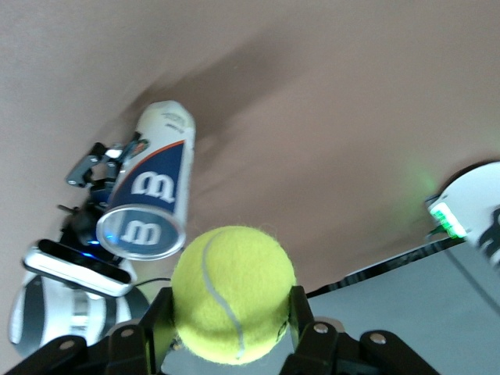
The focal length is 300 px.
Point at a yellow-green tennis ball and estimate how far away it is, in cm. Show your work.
Location: (233, 277)
Edge pixels: (173, 295), (288, 295)
Size in pixels = 288 - 173 = 115 px
True size ≈ 5.4 cm
Depth = focal length · true size / size in pixels = 300 · 5.4 / 115 = 14.1 cm
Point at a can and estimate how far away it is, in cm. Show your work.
Location: (141, 226)
Edge pixels: (122, 168), (188, 195)
Size in pixels = √((188 - 122)² + (195 - 168)²) = 71 px
True size ≈ 7.5 cm
Depth = focal length · true size / size in pixels = 300 · 7.5 / 71 = 31.7 cm
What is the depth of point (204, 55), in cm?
36.7
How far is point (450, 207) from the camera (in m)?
0.584
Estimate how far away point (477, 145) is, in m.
0.528
